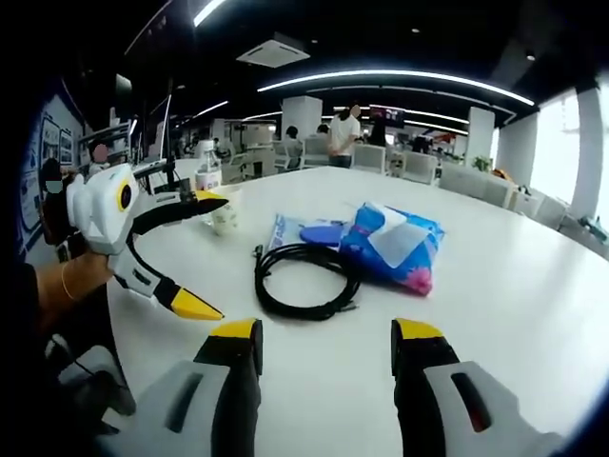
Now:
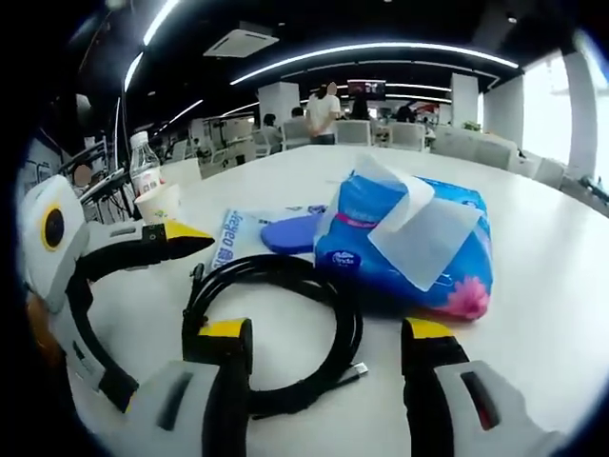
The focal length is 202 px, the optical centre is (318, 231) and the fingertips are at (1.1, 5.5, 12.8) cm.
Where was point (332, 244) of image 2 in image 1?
[349, 240]
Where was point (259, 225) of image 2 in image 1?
[298, 227]
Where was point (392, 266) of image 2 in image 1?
[378, 254]
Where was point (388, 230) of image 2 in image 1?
[377, 236]
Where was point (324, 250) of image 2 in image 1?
[344, 243]
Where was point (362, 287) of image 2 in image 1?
[362, 263]
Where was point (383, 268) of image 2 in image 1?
[373, 254]
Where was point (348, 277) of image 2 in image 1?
[355, 257]
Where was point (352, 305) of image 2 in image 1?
[357, 274]
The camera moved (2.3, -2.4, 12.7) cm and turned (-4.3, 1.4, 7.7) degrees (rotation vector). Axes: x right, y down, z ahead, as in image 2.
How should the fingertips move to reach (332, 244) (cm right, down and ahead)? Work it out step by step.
Match in image 1: (349, 240)
Lens distortion: small
With the camera's turn undone = (349, 240) rotated by (4.3, -1.4, -7.7) degrees = (344, 221)
Parallax in y = 221 - 244 = -23 px
Pixels from centre = 221 - 231 = -10 px
Depth = (focal length * move down - pixels from centre * move ahead) / parallax = (202 * (-2.4) - (-10) * 12.7) / (-23) = (-484.8 - (-127)) / (-23) = -357.8 / (-23) = 15.6 cm
Right of the camera = (x - centre x) * depth / focal length = (332 - 318) * 15.6 / 202 = 1.1 cm
Down from the camera = (y - centre y) * depth / focal length = (244 - 231) * 15.6 / 202 = 1.0 cm
Offset = (right, down, depth) - fingertips = (1.1, 1.0, 15.6) - (1.1, 5.5, 12.8) = (0.0, -4.5, 2.8) cm
Between the fingers? no
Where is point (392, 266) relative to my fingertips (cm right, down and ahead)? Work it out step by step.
Match in image 1: (378, 254)
Lens distortion: small
With the camera's turn undone = (378, 254) rotated by (4.3, -1.4, -7.7) degrees = (374, 231)
Parallax in y = 231 - 266 = -35 px
Pixels from centre = 231 - 231 = 0 px
Depth = (focal length * move down - pixels from centre * move ahead) / parallax = (202 * (-2.4) - 0 * 12.7) / (-35) = (-484.8 - 0) / (-35) = -484.8 / (-35) = 13.9 cm
Right of the camera ≈ 5.4 cm
Down from the camera ≈ 2.6 cm
Offset = (right, down, depth) - fingertips = (5.4, 2.6, 13.9) - (1.1, 5.5, 12.8) = (4.3, -2.9, 1.1) cm
Between the fingers? no
